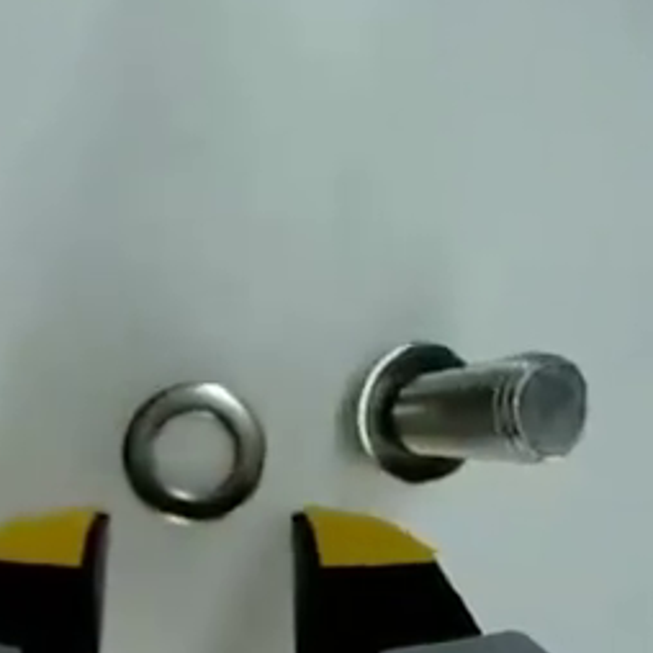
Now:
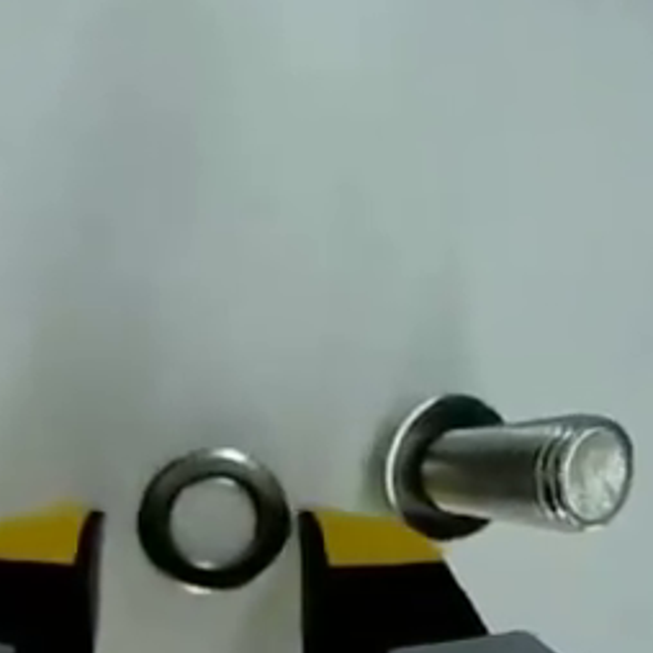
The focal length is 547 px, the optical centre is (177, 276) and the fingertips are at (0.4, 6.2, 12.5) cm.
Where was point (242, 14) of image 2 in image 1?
out of view
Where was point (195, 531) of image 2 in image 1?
[177, 462]
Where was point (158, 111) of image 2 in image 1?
[159, 77]
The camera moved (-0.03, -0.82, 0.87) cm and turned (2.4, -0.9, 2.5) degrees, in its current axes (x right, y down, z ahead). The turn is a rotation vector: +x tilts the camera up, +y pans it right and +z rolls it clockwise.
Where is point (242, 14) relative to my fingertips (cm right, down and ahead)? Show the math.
In image 1: out of view, so can't triangulate
Depth by eye ≈ 16.6 cm
Right of the camera ≈ 2.2 cm
Down from the camera ≈ -8.7 cm
Offset = (right, down, depth) - fingertips = (2.2, -8.7, 16.6) - (0.4, 6.2, 12.5) = (1.8, -14.9, 4.1) cm
Would closing now pinch that exact spot? no
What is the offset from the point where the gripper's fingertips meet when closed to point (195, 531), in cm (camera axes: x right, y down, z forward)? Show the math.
In image 1: (177, 462)
Lens distortion: too large to triangulate
Depth by eye ≈ 12.0 cm
Right of the camera ≈ 0.4 cm
Down from the camera ≈ 6.1 cm
Offset = (right, down, depth) - fingertips = (0.4, 6.1, 12.0) - (0.4, 6.2, 12.5) = (0.0, -0.1, -0.5) cm
Would closing now pinch that exact spot? yes
